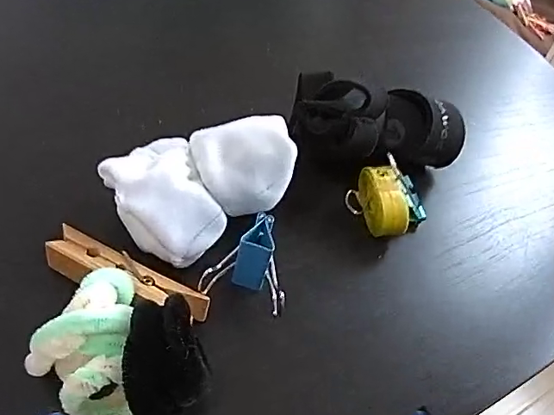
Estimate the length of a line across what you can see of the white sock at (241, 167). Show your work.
True size ≈ 3.5 cm
Endpoints: (200, 179), (296, 152)
Apparent size = √((296 - 200)² + (179 - 152)²) = 100 px
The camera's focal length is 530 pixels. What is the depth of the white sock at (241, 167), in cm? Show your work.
Distance from the camera = focal length · true size / apparent size = 530 · 3.5 / 100 = 18.6 cm
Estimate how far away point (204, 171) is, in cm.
17.8
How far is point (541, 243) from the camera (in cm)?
23.2
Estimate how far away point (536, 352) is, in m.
0.20
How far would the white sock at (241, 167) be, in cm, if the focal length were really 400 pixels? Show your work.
Distance from the camera = focal length · true size / apparent size = 400 · 3.5 / 100 = 14.0 cm
